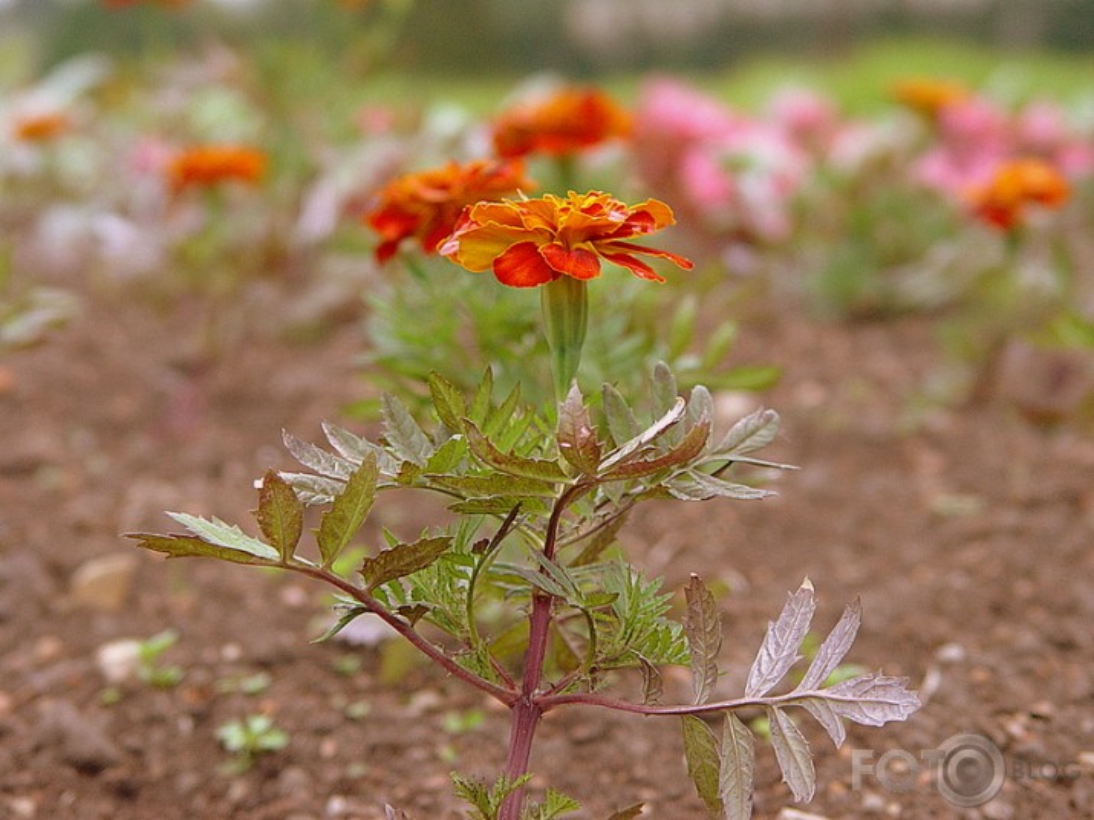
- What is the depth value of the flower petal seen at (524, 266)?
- 343 mm.
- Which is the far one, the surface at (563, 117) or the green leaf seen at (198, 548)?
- The surface at (563, 117).
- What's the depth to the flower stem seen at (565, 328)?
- 363 mm.
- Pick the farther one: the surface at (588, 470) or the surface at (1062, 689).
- The surface at (1062, 689).
